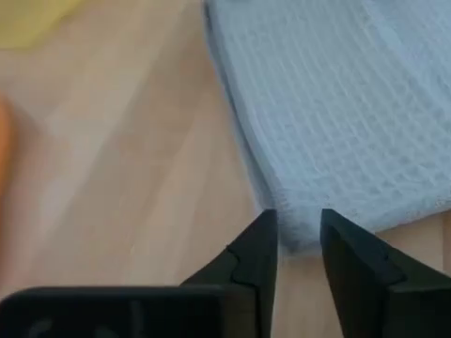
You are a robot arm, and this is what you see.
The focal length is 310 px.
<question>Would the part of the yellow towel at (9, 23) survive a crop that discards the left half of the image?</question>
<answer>No</answer>
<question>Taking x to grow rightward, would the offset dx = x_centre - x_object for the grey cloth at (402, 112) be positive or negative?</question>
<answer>Negative</answer>
